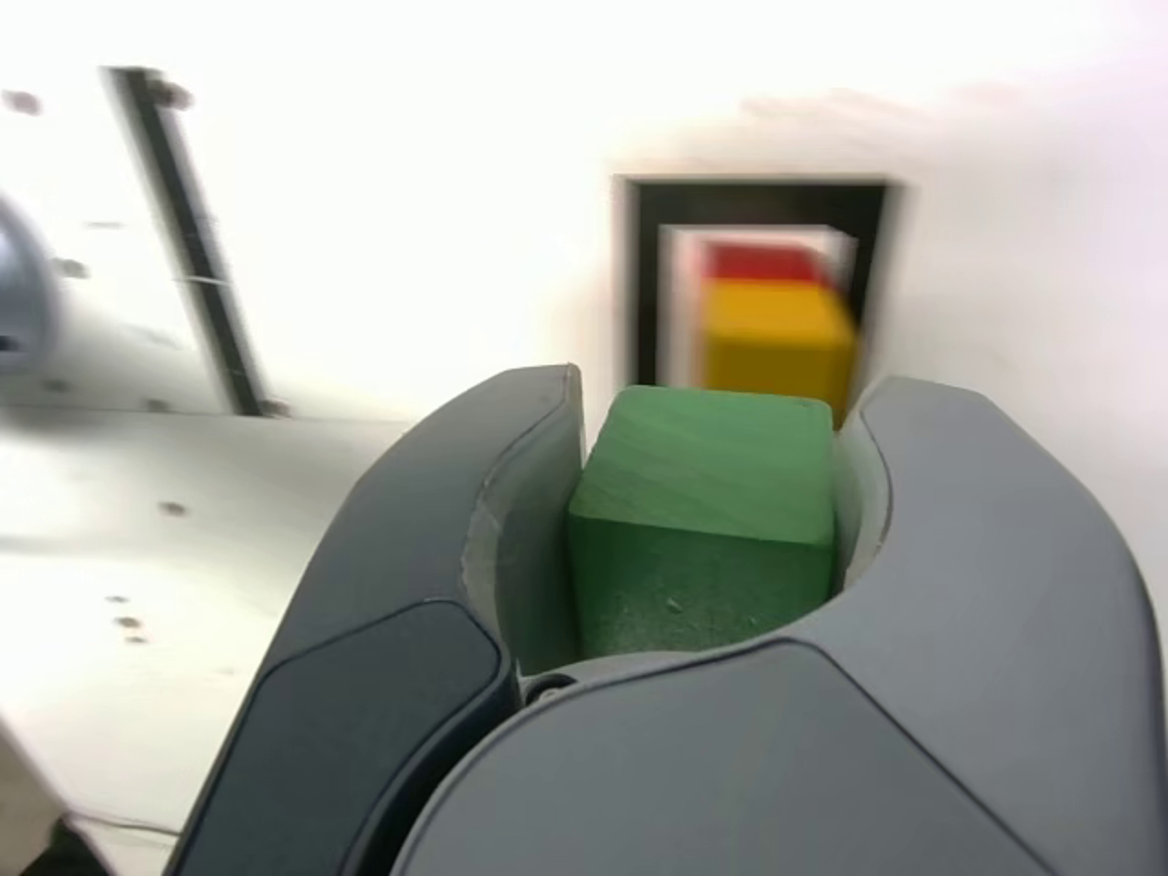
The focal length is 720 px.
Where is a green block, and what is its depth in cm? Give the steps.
Position in the image: (699, 510)
Edges: (568, 522), (832, 518)
Size in pixels = √((832 - 568)² + (522 - 518)²) = 264 px
Physical size ≈ 3.8 cm
Depth = focal length × physical size / size in pixels = 720 × 3.8 / 264 = 10.4 cm
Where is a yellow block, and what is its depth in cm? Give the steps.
Position in the image: (780, 338)
Edges: (703, 333), (854, 359)
Size in pixels = √((854 - 703)² + (359 - 333)²) = 153 px
Physical size ≈ 4.4 cm
Depth = focal length × physical size / size in pixels = 720 × 4.4 / 153 = 20.7 cm
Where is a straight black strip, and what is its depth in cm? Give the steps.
Position in the image: (152, 126)
Edges: (130, 68), (257, 414)
Size in pixels = √((257 - 130)² + (414 - 68)²) = 369 px
Physical size ≈ 14.8 cm
Depth = focal length × physical size / size in pixels = 720 × 14.8 / 369 = 28.9 cm
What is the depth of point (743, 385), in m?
0.212
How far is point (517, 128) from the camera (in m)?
0.254
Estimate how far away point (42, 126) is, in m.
0.276
